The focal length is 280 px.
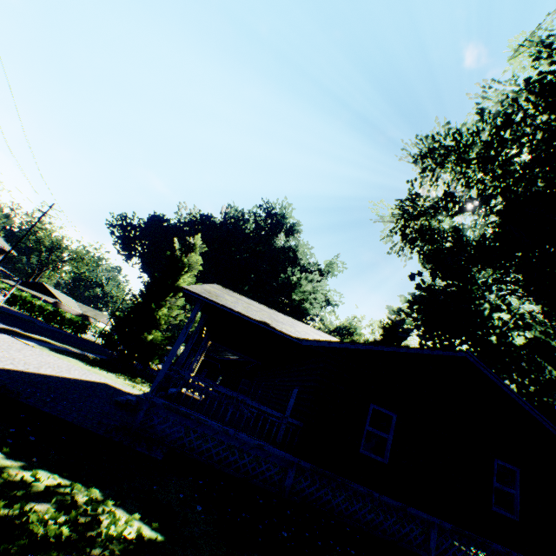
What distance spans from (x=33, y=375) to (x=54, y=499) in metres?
8.21

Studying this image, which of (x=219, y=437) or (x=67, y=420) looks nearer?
(x=67, y=420)

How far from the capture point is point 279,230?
57.7 m

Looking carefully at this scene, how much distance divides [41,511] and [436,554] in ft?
36.5

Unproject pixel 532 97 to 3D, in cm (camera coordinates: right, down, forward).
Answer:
(1665, -1181, 1822)

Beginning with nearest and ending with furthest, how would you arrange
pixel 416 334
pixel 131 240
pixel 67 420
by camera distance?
pixel 67 420 → pixel 416 334 → pixel 131 240

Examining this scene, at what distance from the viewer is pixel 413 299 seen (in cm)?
1900

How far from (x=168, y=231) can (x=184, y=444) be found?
4474 centimetres

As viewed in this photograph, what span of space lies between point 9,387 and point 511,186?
24.0 m

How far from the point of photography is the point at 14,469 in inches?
162

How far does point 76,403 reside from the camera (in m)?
8.66

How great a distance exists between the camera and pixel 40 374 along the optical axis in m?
10.3

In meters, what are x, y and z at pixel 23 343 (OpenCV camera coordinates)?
(-14.23, 3.67, 15.56)

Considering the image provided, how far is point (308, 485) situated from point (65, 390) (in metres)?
9.98

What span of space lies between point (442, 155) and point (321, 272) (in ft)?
132

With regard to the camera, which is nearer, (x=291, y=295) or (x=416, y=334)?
(x=416, y=334)

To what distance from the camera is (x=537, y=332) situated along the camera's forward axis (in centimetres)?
1303

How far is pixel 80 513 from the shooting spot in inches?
149

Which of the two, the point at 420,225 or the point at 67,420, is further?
the point at 420,225

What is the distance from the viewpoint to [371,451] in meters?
18.7

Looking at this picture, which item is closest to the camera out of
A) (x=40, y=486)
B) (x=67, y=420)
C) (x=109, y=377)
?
(x=40, y=486)

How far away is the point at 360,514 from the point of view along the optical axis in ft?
28.5

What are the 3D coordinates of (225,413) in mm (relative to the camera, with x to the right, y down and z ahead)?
(-2626, 6793, 13891)
